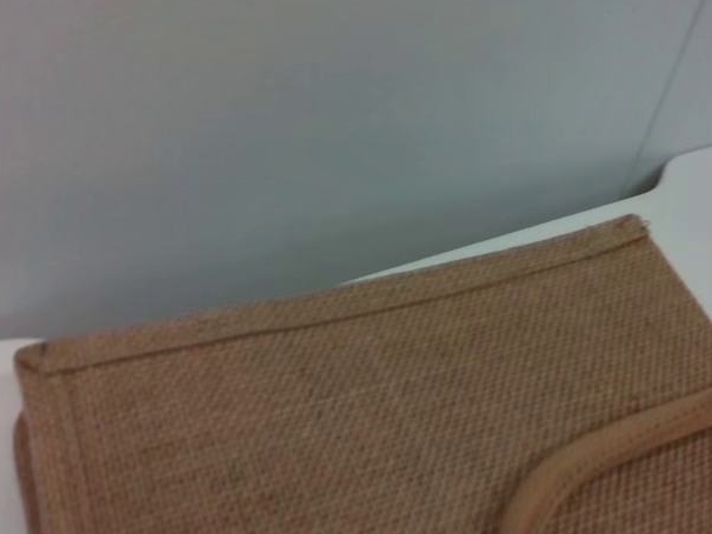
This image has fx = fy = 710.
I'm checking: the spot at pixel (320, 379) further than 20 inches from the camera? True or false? false
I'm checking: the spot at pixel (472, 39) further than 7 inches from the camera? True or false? true
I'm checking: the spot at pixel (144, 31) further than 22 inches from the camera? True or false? false
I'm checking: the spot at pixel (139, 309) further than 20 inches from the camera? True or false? false
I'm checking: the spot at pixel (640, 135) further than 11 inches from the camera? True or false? true
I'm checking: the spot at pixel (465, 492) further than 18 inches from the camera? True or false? false
